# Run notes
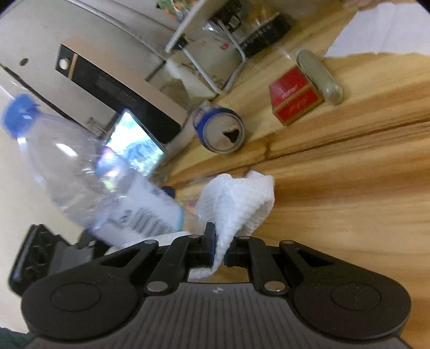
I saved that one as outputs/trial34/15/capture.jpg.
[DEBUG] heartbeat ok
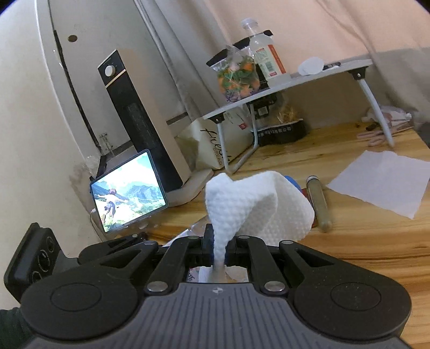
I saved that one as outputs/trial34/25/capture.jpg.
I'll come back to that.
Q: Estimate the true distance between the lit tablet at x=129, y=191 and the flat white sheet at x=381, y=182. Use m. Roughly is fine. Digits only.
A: 0.58
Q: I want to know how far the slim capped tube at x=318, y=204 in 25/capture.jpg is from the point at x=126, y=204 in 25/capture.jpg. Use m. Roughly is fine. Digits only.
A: 0.47
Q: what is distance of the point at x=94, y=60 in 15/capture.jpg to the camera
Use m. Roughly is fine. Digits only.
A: 0.41
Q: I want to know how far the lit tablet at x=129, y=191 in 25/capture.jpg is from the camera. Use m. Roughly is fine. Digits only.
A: 0.51
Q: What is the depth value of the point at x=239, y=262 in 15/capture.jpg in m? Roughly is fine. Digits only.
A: 0.09
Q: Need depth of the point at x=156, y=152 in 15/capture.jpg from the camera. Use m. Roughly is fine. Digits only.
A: 0.44
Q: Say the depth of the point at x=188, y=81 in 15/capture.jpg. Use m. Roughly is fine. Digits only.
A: 0.54
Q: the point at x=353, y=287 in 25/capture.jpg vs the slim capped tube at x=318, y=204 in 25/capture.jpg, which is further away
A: slim capped tube at x=318, y=204 in 25/capture.jpg
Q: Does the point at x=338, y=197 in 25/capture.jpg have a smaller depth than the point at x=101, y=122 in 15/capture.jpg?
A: Yes.
